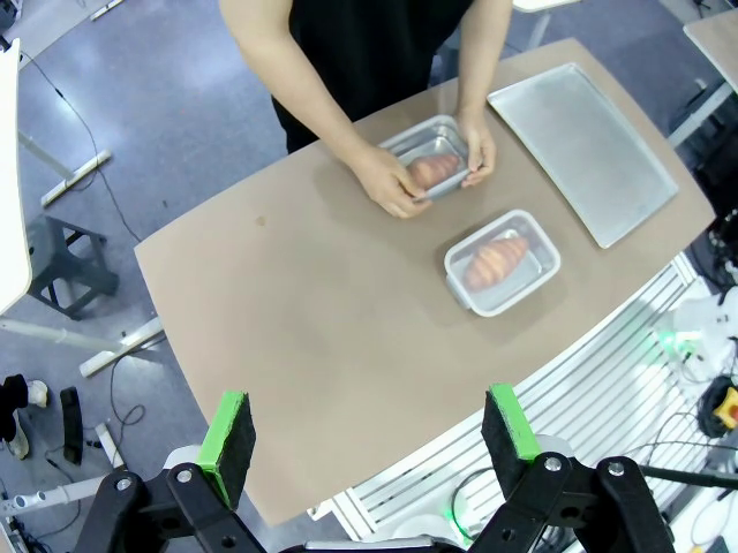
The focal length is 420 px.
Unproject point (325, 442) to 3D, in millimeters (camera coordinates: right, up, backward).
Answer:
(-72, -270, -668)

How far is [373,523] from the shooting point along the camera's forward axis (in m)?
0.753

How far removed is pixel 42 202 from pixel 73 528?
5.554 ft

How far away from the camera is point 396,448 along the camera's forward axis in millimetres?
664

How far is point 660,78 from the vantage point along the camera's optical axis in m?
1.968

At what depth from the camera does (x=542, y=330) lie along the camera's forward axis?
0.708 m

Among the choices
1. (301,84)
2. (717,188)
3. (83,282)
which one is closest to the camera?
(301,84)

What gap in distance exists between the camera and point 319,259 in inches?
29.32

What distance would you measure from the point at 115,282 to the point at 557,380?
1777 millimetres

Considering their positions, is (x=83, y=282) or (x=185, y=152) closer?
(x=83, y=282)

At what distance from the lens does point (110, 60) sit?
79.88 inches

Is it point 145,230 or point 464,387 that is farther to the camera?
point 145,230

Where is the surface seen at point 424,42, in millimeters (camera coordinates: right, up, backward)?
(108, 462, -707)

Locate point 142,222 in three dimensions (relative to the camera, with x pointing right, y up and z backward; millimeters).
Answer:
(-1056, 280, -1745)

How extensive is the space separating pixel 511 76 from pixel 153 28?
2.415m

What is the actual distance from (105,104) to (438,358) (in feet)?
7.755

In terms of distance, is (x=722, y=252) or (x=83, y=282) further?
(x=722, y=252)

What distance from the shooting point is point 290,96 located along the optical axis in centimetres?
61.8

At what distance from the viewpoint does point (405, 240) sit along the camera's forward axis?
2.471 feet

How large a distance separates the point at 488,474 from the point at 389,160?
0.639 m

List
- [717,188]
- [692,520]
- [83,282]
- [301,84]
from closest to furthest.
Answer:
[301,84], [692,520], [83,282], [717,188]

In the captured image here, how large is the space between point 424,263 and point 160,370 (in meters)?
1.342

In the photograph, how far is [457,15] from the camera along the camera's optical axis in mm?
655
